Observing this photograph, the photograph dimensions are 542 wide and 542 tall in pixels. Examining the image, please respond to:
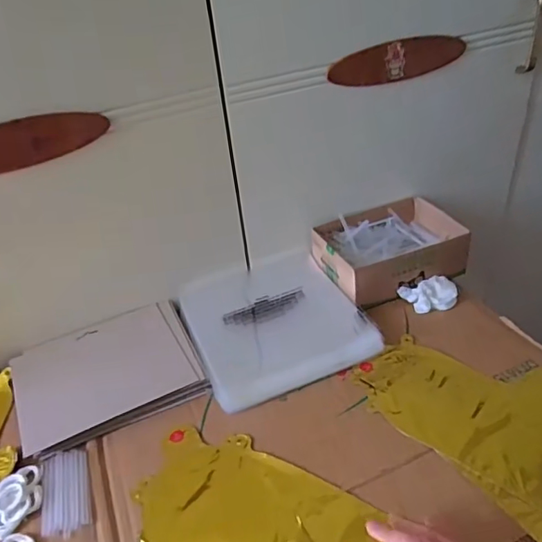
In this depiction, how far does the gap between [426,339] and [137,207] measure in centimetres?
42.1

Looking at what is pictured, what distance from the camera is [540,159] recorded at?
1.301 meters

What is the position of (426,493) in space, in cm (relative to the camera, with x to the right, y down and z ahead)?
(14.3, 20.4, 46.8)

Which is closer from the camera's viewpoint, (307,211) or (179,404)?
(179,404)

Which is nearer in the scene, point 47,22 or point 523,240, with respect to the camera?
point 47,22

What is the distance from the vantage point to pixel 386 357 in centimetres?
61.1

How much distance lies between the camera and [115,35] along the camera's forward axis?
0.712 m

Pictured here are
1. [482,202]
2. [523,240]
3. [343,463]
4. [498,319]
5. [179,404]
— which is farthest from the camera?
[523,240]

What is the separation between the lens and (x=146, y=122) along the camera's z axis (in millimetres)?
689

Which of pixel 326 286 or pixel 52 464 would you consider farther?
pixel 326 286

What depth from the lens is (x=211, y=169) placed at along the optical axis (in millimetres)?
736

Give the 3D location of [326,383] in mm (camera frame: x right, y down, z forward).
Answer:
(64, 130, 590)

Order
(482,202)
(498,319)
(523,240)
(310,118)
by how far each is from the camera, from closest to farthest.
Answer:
(498,319), (310,118), (482,202), (523,240)

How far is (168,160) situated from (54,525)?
18.24 inches

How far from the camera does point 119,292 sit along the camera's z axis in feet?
2.292

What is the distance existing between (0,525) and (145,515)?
13.8 cm

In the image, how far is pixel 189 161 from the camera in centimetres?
72.5

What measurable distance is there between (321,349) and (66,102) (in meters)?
0.495

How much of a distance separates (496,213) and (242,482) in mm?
631

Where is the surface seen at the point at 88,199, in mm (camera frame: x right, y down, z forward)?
(-241, -95, 674)

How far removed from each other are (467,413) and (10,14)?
711mm

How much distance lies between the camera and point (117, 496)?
50.0 cm

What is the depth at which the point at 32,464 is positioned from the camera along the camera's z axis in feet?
1.741
